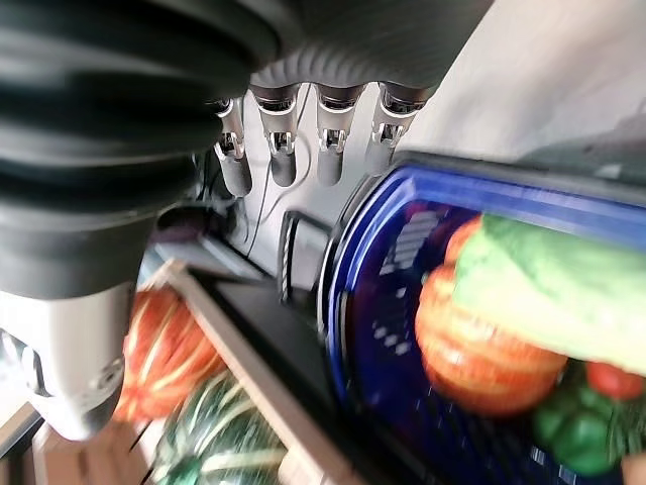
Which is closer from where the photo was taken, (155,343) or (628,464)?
(628,464)

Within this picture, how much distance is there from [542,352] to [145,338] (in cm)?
49.5

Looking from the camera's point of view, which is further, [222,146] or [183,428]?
[183,428]

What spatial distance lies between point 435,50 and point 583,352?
27.2 centimetres

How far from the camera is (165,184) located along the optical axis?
2.47 inches

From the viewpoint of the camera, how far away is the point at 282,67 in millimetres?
78

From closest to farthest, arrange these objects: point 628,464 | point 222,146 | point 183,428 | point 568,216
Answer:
1. point 222,146
2. point 568,216
3. point 628,464
4. point 183,428

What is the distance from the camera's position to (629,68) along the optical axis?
0.384m

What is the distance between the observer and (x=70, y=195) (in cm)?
5.0

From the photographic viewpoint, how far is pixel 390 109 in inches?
5.34

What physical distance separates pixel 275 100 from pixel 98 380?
101mm

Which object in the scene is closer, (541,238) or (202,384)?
(541,238)

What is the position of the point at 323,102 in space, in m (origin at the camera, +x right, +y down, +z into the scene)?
(0.007, -0.066, 0.138)

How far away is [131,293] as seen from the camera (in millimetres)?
79

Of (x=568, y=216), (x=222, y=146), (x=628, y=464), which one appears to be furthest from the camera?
(x=628, y=464)

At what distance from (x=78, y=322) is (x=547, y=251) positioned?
0.296 meters

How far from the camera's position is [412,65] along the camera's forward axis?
85mm

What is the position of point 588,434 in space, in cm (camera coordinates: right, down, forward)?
(29.7, 18.7, 33.3)

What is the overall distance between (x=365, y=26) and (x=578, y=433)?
1.483 ft

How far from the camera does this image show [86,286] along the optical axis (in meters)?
0.062

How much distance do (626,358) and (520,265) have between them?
93 mm

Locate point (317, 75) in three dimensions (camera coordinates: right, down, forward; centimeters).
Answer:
(0.3, -4.8, 8.6)

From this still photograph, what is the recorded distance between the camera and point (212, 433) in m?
0.391
